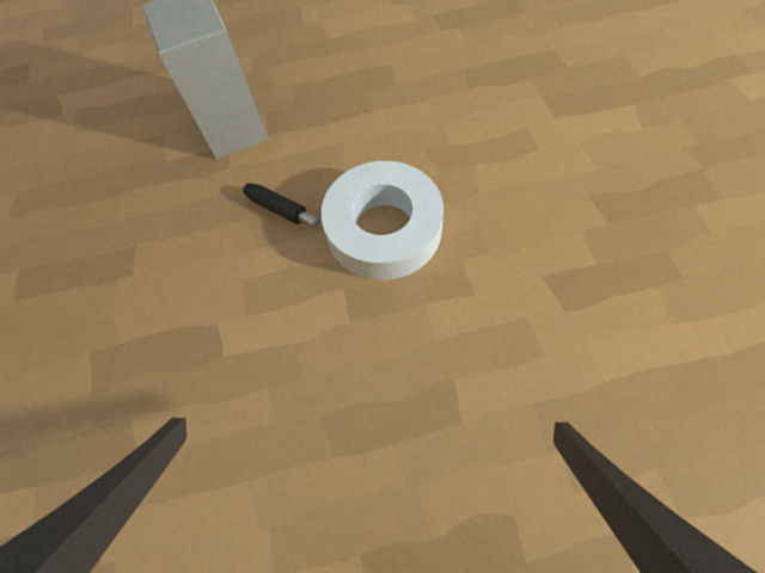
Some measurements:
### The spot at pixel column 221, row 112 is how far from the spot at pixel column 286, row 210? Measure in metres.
0.067 m

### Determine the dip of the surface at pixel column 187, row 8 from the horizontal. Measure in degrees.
0 degrees

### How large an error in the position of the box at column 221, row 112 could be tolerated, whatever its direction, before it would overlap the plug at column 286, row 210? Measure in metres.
0.032 m

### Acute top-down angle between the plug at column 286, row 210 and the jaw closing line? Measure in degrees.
31 degrees

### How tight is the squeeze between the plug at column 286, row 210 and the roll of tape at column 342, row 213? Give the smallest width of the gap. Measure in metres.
0.004 m

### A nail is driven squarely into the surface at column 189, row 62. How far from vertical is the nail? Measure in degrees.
90 degrees

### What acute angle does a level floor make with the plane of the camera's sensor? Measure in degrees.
26 degrees

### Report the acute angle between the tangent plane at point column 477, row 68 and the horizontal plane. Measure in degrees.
0 degrees

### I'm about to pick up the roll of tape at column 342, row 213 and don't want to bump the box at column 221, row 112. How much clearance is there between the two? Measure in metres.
0.067 m

